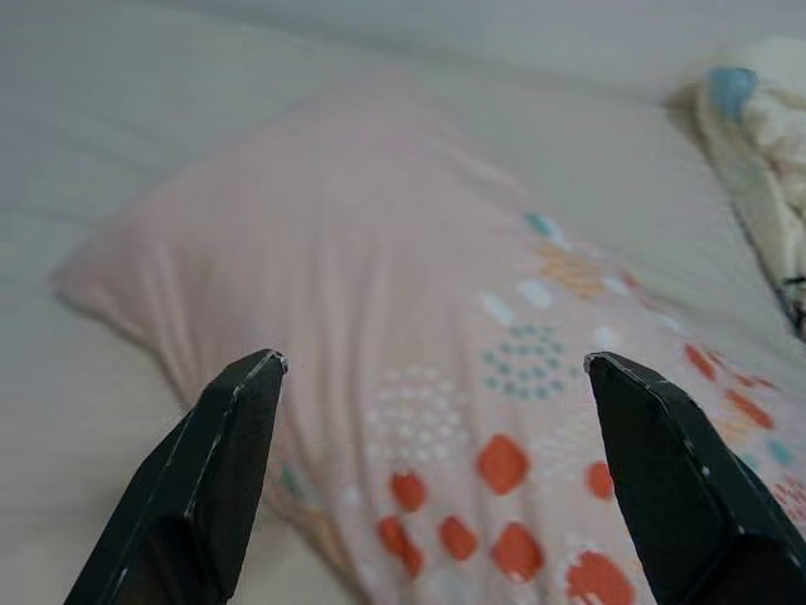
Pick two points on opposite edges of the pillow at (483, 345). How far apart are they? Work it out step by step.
Actual size ~ 28.3 cm
Edge pixels: (305, 527), (583, 244)
Size in the image = sqrt((583 - 305)**2 + (527 - 244)**2) = 397 px
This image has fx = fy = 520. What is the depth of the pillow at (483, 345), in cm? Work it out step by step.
Depth = focal length * actual size / size in the image = 520 * 28.3 / 397 = 37.1 cm
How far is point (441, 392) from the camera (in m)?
0.298
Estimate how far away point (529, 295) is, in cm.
33.7
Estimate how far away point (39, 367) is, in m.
0.417
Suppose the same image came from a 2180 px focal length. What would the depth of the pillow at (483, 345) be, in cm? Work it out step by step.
Depth = focal length * actual size / size in the image = 2180 * 28.3 / 397 = 155.4 cm
